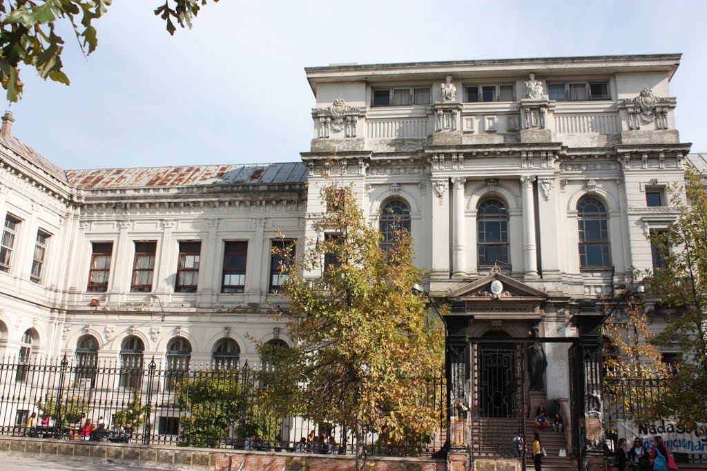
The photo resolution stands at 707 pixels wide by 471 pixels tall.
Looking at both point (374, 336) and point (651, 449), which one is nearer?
point (374, 336)

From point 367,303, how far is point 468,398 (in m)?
3.30

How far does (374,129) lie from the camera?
31.3 m

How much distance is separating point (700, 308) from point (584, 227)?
441 inches

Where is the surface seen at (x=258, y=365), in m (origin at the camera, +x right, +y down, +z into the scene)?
(-4.44, 6.10, 31.27)

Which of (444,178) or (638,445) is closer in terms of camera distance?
(638,445)

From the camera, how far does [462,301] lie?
26562mm

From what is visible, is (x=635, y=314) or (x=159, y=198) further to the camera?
(x=159, y=198)

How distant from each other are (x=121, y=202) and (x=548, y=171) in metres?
21.3

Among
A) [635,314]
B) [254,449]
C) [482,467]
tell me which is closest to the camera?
[482,467]

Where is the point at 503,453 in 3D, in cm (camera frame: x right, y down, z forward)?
(386, 561, 1719)

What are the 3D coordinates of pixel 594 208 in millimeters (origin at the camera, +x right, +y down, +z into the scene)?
(10755, -1200, 29812)

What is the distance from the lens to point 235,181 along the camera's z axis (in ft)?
119

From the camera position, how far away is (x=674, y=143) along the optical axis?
1133 inches

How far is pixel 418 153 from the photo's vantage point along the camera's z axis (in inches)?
1188

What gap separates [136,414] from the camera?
26.7m

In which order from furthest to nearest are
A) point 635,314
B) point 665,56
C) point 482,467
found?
point 665,56
point 635,314
point 482,467

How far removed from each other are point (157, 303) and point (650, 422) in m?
23.1

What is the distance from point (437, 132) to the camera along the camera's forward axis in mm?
30047

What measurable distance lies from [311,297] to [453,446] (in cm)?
496

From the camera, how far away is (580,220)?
97.8 ft

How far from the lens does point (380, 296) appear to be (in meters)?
16.8

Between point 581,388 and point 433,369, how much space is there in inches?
139
